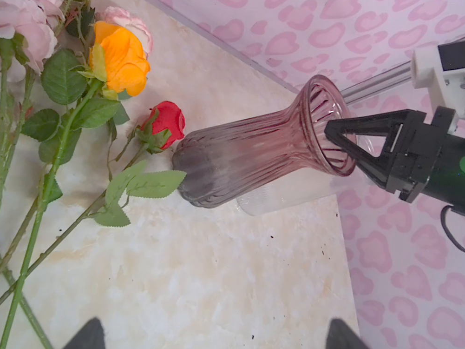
If the photo were rotated 360 degrees, which side would the pale pink flower @ column 117, row 16 end up on, left or right?
Options: left | right
left

If the pale pink flower @ column 117, row 16 started tipping sideways toward the vase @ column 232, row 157, which side of the pale pink flower @ column 117, row 16, right or left as the camera sees it, would need a brace?
Options: right | left
right

In a Cartesian frame with y pointing up over the image, would subtracting the y of the vase from the y of the pale pink flower @ column 117, row 16 give a positive or negative number?
Options: negative | positive
positive

